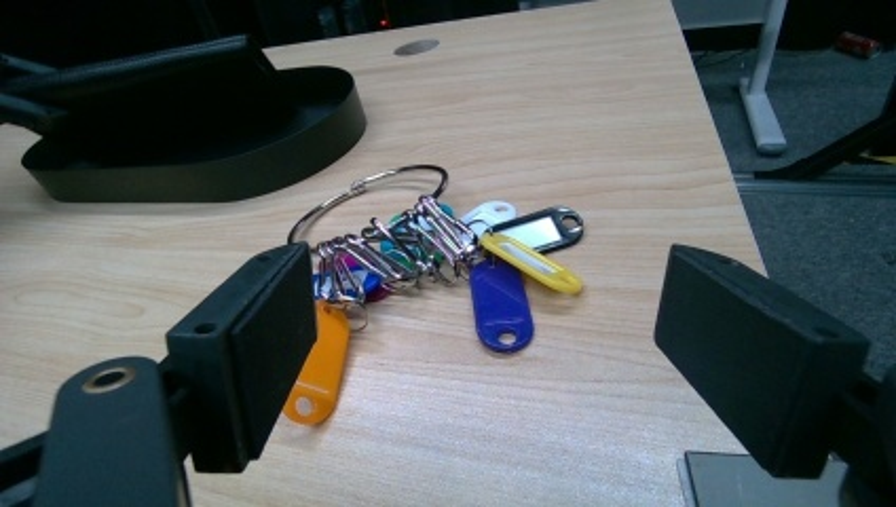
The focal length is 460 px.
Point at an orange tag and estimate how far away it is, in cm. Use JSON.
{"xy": [311, 400], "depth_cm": 16.0}
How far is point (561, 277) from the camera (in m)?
0.182
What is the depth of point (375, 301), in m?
0.202
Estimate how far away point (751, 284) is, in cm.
7.7
